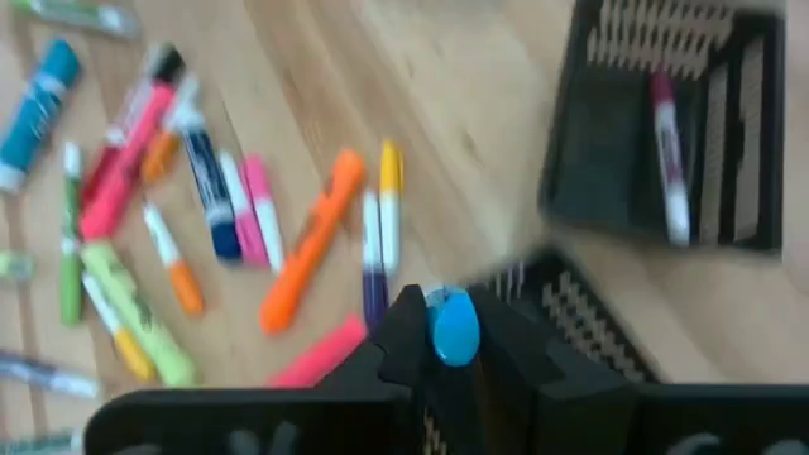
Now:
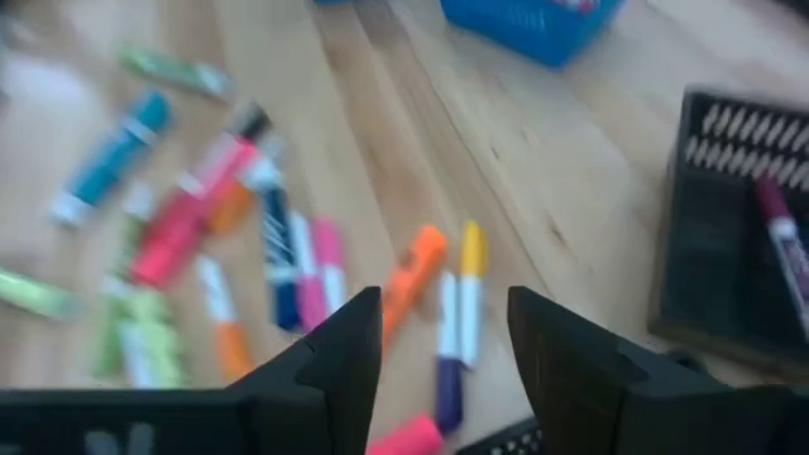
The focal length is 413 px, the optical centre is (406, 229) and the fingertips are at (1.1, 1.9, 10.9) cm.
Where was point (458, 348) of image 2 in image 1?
[381, 258]
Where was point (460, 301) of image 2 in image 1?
[381, 217]
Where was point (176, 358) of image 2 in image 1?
[133, 299]
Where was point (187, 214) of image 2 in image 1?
[118, 166]
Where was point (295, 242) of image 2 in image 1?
[225, 180]
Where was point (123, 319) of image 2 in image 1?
[80, 272]
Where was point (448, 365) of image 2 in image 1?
[372, 275]
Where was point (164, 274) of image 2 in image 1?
[107, 225]
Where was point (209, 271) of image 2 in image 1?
[148, 216]
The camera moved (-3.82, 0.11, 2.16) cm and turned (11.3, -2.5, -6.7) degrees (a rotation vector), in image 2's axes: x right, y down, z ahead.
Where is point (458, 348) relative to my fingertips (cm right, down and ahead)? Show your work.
Match in image 1: (381, 258)
Lens distortion: small
With the camera's turn undone = (381, 258) rotated by (-11.3, 2.5, 6.7) degrees = (390, 340)
Disparity in x = 390 − 458 = -68 px
Pixels from centre = 390 − 406 = -16 px
Depth = (focal length × move right − pixels from centre × move ahead) ÷ disparity = (413 × (-3.82) − (-16) × 2.16) ÷ (-68) = (-1577.66 − (-34.56)) ÷ (-68) = -1543.1 ÷ (-68) = 22.7 cm
Right of the camera = (x − centre x) × depth ÷ focal length = (458 − 406) × 22.7 ÷ 413 = 2.9 cm
Down from the camera = (y − centre y) × depth ÷ focal length = (348 − 229) × 22.7 ÷ 413 = 6.5 cm
From the fingertips = (right, down, depth) − fingertips = (2.9, 6.5, 22.7) − (1.1, 1.9, 10.9) = (1.8, 4.6, 11.8) cm
Between the fingers? no
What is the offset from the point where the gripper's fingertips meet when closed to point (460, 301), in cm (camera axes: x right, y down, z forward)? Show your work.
Match in image 1: (381, 217)
Lens distortion: small
With the camera's turn undone = (381, 217) rotated by (-11.3, 2.5, 6.7) degrees = (396, 297)
Disparity in x = 396 − 460 = -64 px
Pixels from centre = 396 − 406 = -10 px
Depth = (focal length × move right − pixels from centre × move ahead) ÷ disparity = (413 × (-3.82) − (-10) × 2.16) ÷ (-64) = (-1577.66 − (-21.6)) ÷ (-64) = -1556.06 ÷ (-64) = 24.3 cm
Right of the camera = (x − centre x) × depth ÷ focal length = (460 − 406) × 24.3 ÷ 413 = 3.2 cm
Down from the camera = (y − centre y) × depth ÷ focal length = (301 − 229) × 24.3 ÷ 413 = 4.2 cm
From the fingertips = (right, down, depth) − fingertips = (3.2, 4.2, 24.3) − (1.1, 1.9, 10.9) = (2.1, 2.3, 13.4) cm
Between the fingers? no
